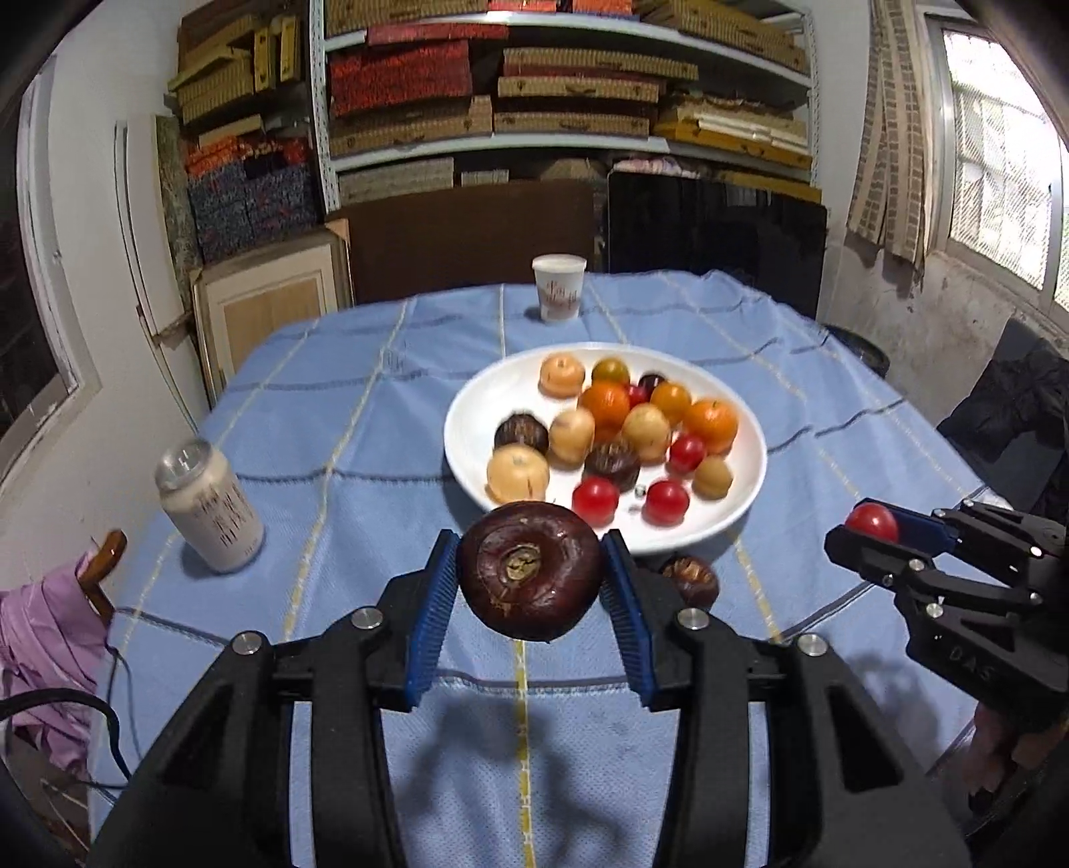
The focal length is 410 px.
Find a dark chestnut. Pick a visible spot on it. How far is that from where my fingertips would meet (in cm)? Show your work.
Where the fingertips would meet: at (527, 547), depth ≈ 13.1 cm
Dark chestnut: at (528, 561), depth ≈ 10.4 cm
Ahead = object depth − fingertip depth = 10.4 − 13.1 = -2.7 cm
Right of the fingertips ≈ 0.0 cm
Down from the fingertips ≈ -0.3 cm
Straight-line distance = √(ahead² + right² + down²) = √((-2.7)² + 0.0² + (-0.3)²) = 2.7 cm
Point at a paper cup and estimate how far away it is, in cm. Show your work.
Pixel: (558, 272)
Edges: (537, 289), (582, 285)
Apparent size = √((582 − 537)² + (289 − 285)²) = 45 px
Real size ≈ 6.0 cm
Distance from the camera = focal length × real size ÷ apparent size = 410 × 6.0 ÷ 45 = 54.7 cm
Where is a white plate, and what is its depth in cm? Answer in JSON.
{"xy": [502, 390], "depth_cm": 37.8}
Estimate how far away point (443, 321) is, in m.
0.57
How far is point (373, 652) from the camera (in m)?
0.07
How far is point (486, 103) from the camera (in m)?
0.96
